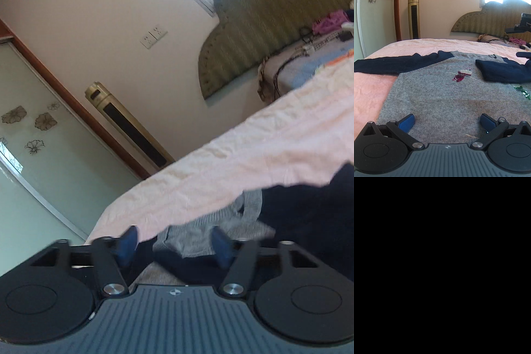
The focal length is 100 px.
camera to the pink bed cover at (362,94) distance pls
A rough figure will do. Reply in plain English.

19 centimetres.

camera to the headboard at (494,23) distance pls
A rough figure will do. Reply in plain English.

105 centimetres.

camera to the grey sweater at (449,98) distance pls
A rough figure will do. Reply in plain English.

17 centimetres.

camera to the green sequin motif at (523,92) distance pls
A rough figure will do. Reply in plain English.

18 centimetres.

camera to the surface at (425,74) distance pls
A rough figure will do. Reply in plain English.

24 centimetres.

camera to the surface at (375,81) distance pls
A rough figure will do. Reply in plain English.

23 centimetres.

